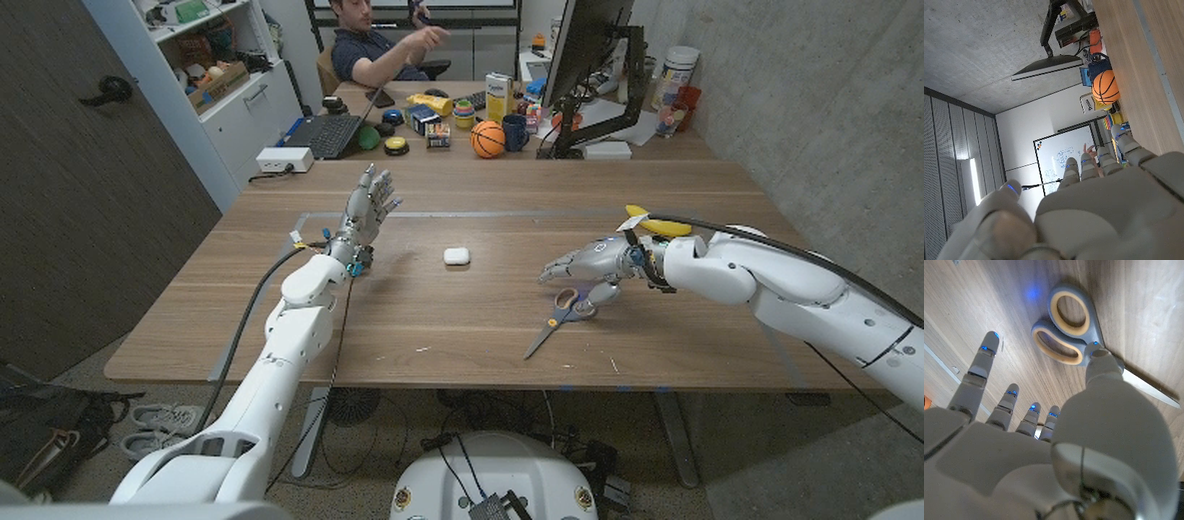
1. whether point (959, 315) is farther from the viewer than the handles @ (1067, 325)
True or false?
True.
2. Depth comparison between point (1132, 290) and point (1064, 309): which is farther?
Checking point (1132, 290) against point (1064, 309), the farther from the camera turns out to be point (1064, 309).
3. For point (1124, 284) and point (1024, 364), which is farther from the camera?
Of point (1124, 284) and point (1024, 364), the more remote from the camera is point (1024, 364).
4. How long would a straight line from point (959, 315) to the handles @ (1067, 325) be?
The distance from point (959, 315) to the handles @ (1067, 325) is 6.4 inches.
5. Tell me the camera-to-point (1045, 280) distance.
The z-distance from the camera to point (1045, 280) is 6.2 inches.
